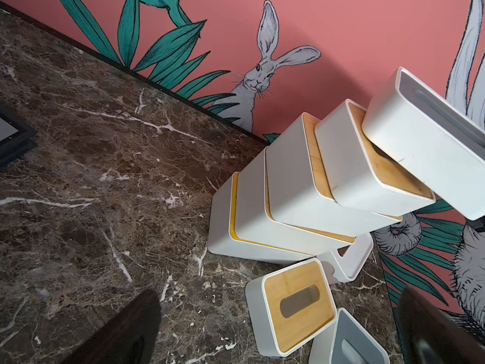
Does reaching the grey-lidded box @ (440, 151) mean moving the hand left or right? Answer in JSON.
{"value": "right"}
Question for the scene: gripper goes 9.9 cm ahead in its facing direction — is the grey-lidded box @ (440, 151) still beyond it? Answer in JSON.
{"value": true}
